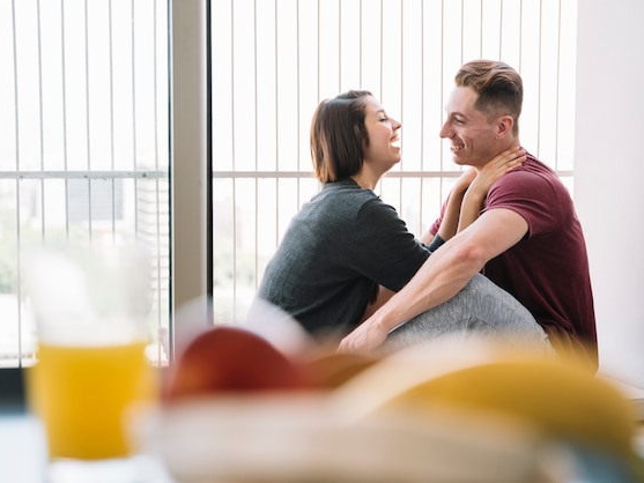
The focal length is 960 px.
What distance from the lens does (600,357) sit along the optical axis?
3.15 metres

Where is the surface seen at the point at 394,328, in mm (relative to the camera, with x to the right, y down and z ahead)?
(169, 203, 2233)

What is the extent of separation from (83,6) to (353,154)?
4.48 feet

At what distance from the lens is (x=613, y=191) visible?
307 centimetres

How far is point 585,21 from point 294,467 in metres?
3.23

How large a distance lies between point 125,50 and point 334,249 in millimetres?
1385

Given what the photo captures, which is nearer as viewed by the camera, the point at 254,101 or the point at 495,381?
the point at 495,381

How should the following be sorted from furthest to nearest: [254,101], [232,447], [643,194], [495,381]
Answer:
[254,101]
[643,194]
[495,381]
[232,447]

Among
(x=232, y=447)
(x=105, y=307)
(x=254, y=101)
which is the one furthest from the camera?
(x=254, y=101)

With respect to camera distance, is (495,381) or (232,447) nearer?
(232,447)

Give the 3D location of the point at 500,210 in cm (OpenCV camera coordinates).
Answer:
(40, -7, 218)

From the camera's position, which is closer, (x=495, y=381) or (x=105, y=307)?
(x=495, y=381)

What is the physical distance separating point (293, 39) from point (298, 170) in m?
0.52

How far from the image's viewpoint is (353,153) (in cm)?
241

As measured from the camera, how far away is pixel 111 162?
3.36 metres

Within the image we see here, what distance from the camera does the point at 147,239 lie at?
10.8 feet

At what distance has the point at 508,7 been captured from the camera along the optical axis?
4102 mm

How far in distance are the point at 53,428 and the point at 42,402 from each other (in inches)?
1.3

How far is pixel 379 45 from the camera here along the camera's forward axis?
3930mm

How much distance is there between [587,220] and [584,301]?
0.91 meters

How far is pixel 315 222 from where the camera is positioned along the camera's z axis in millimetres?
2293

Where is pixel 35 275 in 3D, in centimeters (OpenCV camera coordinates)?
(-16, 2, 54)

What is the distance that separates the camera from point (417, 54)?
397cm
